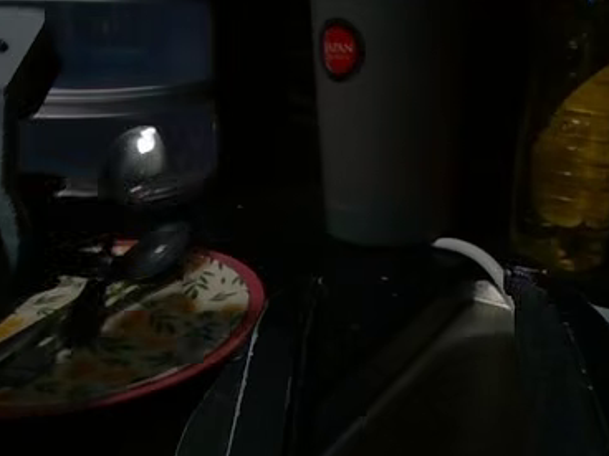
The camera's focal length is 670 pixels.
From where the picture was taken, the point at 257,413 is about 8 cm away.
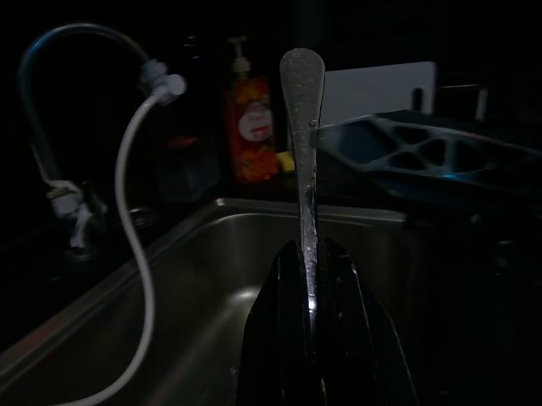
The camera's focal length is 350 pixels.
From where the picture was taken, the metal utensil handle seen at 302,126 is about 11 cm away.
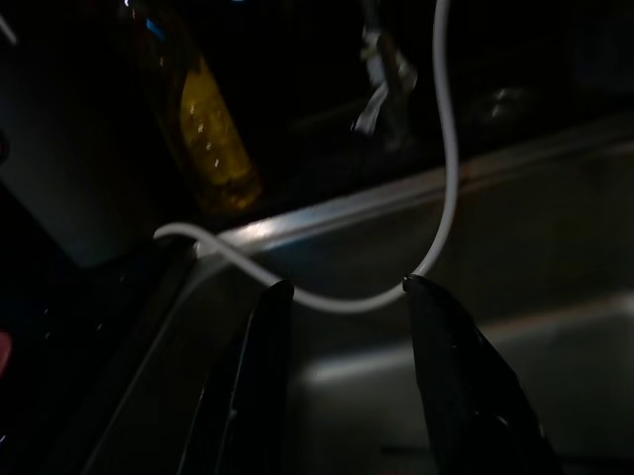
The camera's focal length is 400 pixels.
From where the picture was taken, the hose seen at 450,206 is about 37 cm away.
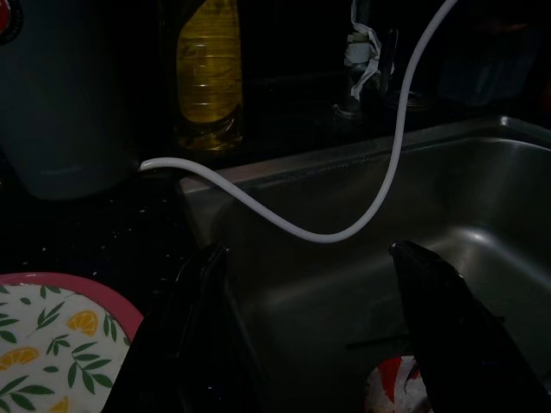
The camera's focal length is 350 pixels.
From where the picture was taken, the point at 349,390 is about 40 cm away.
